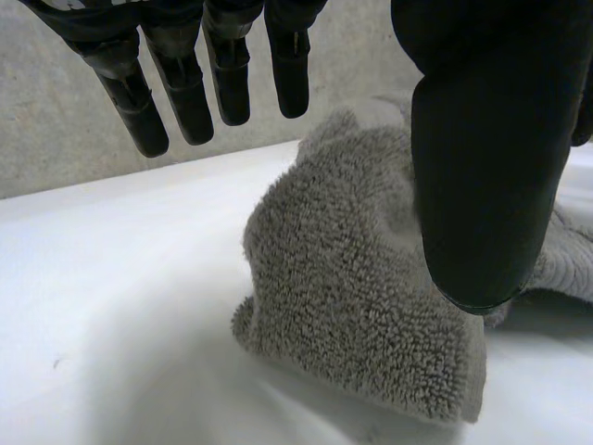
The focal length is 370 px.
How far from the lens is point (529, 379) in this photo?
0.607 ft

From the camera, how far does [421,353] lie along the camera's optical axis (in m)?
0.157

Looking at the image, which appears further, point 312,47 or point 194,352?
point 312,47

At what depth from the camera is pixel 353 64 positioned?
87.8cm

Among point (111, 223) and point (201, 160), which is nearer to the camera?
point (111, 223)

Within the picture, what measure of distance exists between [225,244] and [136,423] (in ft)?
0.646

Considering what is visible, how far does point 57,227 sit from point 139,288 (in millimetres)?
232

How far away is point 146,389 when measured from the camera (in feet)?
0.635

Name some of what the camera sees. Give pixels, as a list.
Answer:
- towel (366, 297)

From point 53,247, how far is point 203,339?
25.6 cm

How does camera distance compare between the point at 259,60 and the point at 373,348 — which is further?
the point at 259,60

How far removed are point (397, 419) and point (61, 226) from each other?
446mm

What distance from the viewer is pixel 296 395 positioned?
0.603 ft

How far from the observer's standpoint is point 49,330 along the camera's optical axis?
9.80 inches

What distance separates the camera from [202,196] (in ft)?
1.657

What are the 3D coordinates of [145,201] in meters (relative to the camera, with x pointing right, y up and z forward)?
(-0.213, 0.033, 0.506)

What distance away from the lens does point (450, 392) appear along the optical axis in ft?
0.500

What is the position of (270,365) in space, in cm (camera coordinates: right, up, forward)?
(-1.5, -7.9, 20.3)
